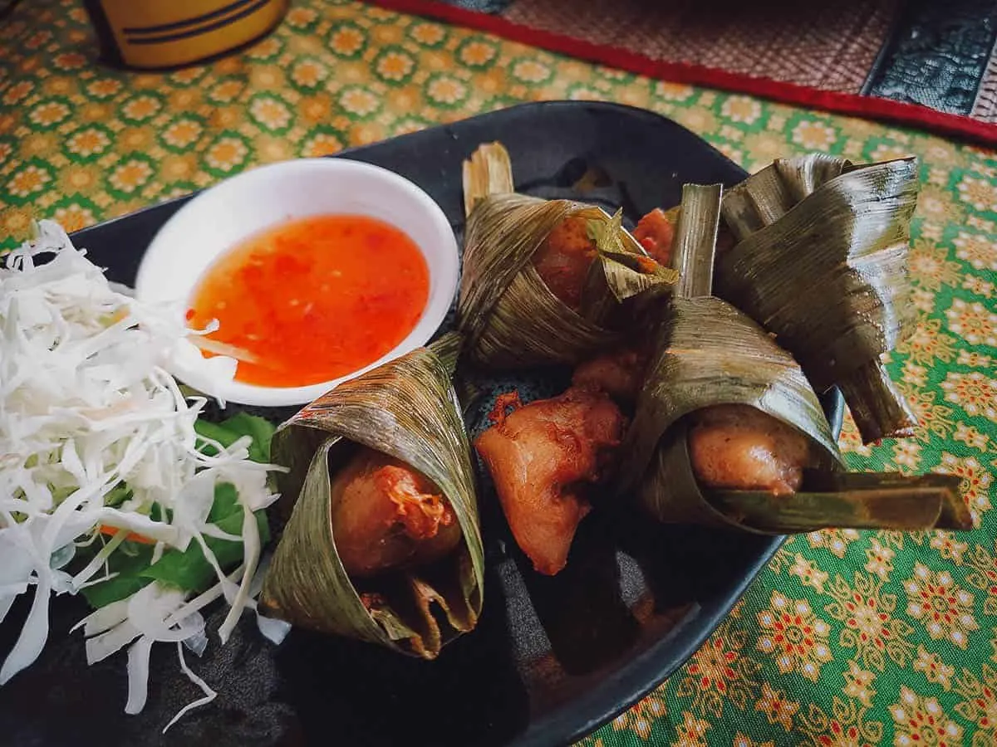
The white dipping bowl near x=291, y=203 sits 32 centimeters from the camera.
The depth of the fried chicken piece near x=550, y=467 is 25 centimeters.
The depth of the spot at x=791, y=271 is 26 centimeters.
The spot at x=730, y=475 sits 23 centimeters from the camera.
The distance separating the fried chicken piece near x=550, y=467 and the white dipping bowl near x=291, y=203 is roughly 12 centimeters.
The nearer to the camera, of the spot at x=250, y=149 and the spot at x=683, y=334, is the spot at x=683, y=334.
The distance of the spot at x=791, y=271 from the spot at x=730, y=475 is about 6 centimeters.
